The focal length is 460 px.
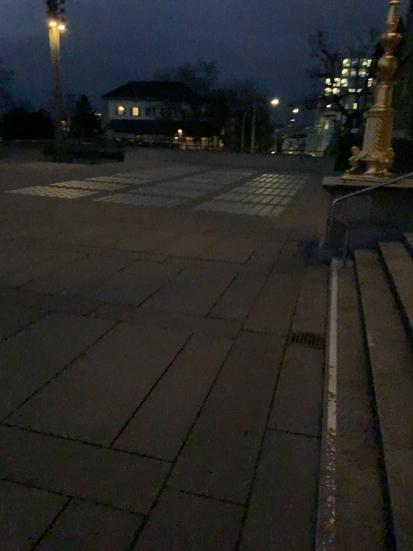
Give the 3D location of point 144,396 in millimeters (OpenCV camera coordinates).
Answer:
(-424, 872, 3158)

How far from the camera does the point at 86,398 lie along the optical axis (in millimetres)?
3096

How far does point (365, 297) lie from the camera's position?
4.55 meters

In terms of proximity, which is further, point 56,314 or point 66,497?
point 56,314

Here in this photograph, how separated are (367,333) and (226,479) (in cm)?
193

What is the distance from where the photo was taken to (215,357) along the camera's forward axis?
148 inches

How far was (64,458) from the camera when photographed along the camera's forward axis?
2521mm

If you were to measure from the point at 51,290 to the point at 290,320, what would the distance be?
256 cm

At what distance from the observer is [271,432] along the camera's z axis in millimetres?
2820

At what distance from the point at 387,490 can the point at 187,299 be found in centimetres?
310

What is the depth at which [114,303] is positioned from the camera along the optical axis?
15.7ft

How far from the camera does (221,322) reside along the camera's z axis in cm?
445

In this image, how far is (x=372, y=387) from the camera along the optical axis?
3.00 metres

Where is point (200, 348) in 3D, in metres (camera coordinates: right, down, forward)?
(-0.05, 0.67, 3.90)

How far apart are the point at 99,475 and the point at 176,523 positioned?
0.51 m

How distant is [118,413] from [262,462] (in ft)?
3.20

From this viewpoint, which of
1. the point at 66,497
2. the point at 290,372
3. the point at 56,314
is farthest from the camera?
the point at 56,314

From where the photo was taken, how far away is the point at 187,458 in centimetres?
257

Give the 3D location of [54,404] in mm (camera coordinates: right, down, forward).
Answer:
(-996, 886, 3006)

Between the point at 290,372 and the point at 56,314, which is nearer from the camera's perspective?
the point at 290,372

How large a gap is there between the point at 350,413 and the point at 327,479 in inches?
22.5

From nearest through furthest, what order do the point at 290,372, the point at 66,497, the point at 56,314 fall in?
the point at 66,497 < the point at 290,372 < the point at 56,314
